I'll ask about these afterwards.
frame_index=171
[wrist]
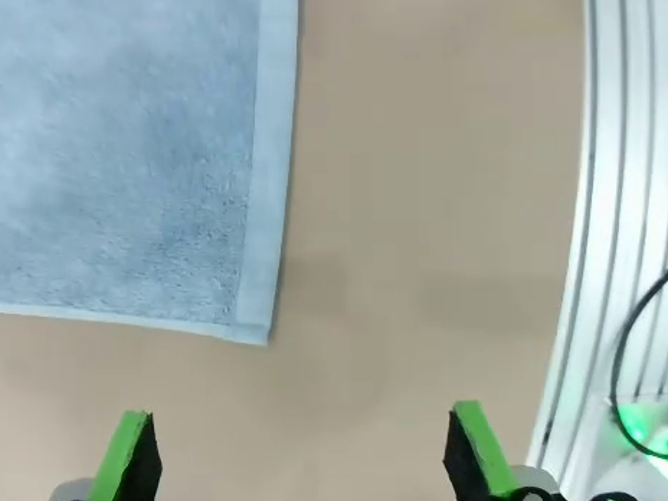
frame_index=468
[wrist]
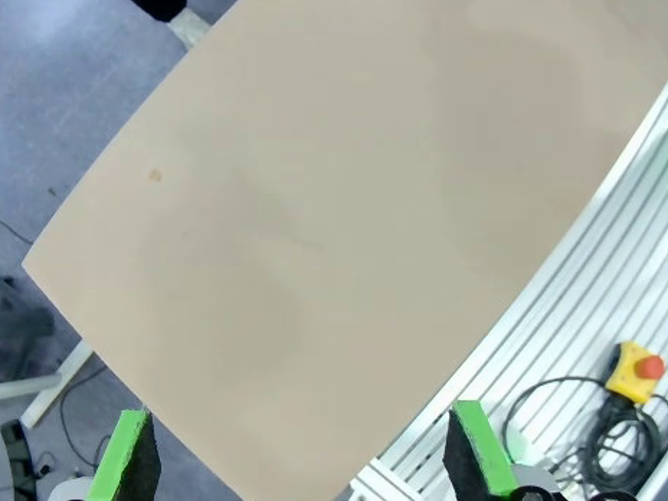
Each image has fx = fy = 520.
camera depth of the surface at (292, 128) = 722 millimetres.
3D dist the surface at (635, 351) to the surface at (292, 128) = 624 millimetres.
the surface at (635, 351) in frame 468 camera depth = 718 millimetres.
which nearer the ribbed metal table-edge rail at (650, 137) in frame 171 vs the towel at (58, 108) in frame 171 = The towel.
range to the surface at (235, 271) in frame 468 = 706 millimetres.
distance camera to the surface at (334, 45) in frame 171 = 235 millimetres.
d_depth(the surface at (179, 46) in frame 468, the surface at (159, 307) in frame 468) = 1034 millimetres.
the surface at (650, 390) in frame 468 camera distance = 683 millimetres.
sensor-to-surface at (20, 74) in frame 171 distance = 234 millimetres.
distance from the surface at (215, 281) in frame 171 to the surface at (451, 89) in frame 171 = 149 millimetres.
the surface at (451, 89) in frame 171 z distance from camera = 240 millimetres.
